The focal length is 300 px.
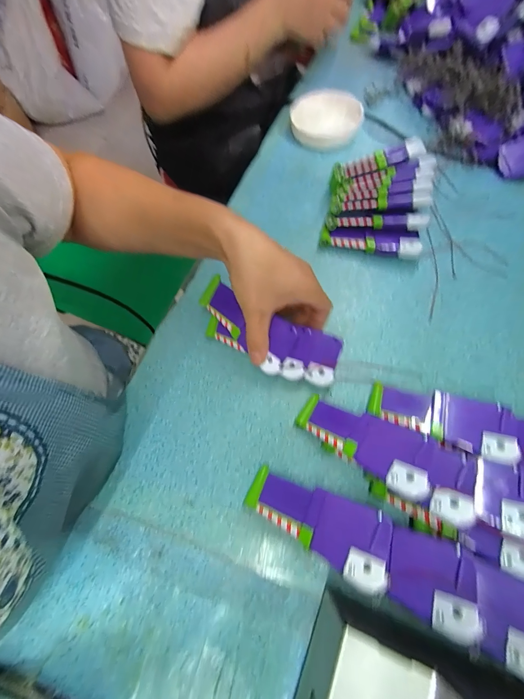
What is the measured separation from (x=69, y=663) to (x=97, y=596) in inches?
1.74

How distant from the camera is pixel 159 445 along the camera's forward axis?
30.2cm

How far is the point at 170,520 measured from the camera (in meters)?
0.276

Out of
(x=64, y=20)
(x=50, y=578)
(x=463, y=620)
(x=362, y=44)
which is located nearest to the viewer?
(x=463, y=620)

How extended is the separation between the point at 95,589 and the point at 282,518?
169mm

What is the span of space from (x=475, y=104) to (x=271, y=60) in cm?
36.1

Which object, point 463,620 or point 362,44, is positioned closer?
point 463,620

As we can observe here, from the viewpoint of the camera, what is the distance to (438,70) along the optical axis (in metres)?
0.509

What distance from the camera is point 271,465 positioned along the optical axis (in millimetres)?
291

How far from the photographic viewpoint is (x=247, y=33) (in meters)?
0.553

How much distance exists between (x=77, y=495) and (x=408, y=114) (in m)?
0.734

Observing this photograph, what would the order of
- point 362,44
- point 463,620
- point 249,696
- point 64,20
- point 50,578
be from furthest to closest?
point 64,20, point 362,44, point 50,578, point 249,696, point 463,620

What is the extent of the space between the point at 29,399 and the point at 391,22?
92.1 centimetres

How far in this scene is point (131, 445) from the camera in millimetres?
303

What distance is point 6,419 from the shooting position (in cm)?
17.4

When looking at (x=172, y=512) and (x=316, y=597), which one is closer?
(x=316, y=597)

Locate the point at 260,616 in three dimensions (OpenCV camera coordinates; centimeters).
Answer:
(-0.1, 21.5, 24.5)

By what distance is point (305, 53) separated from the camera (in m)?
0.533

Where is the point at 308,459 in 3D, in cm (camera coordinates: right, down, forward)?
(4.5, 10.6, 29.4)

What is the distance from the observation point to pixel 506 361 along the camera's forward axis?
44.3 centimetres

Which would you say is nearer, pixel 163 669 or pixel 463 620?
pixel 463 620

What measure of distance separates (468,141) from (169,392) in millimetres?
566

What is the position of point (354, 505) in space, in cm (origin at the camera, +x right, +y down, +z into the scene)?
(7.5, 12.7, 24.8)
